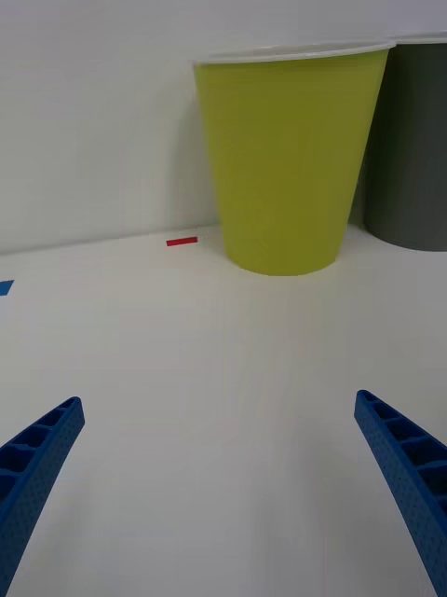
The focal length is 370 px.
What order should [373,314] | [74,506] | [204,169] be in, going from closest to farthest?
[74,506] < [373,314] < [204,169]

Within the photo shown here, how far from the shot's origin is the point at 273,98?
0.32 meters

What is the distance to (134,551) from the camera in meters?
0.21

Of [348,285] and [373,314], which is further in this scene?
[348,285]

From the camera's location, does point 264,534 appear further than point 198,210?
No

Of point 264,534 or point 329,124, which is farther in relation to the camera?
point 329,124

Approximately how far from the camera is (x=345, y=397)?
29.5cm

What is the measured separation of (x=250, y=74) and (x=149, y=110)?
0.671ft

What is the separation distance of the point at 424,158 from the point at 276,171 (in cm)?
18.4

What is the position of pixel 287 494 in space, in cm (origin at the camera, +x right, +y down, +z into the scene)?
(4.2, 12.6, 23.6)

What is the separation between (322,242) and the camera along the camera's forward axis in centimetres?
42.9

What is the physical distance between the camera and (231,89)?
0.33 m

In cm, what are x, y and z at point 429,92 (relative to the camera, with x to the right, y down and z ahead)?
(21.4, -21.4, 37.3)

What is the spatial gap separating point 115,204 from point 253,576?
0.47 metres

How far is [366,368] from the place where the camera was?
0.32 meters

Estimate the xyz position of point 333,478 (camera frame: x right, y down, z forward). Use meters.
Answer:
(0.074, 0.118, 0.242)

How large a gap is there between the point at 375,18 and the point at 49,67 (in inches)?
15.98

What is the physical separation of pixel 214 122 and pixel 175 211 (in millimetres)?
205

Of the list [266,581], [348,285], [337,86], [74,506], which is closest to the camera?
[266,581]

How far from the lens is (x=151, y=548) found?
0.21 meters

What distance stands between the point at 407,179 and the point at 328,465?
35.4 centimetres

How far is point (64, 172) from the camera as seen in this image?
0.49 metres

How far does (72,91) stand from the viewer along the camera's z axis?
0.44 metres
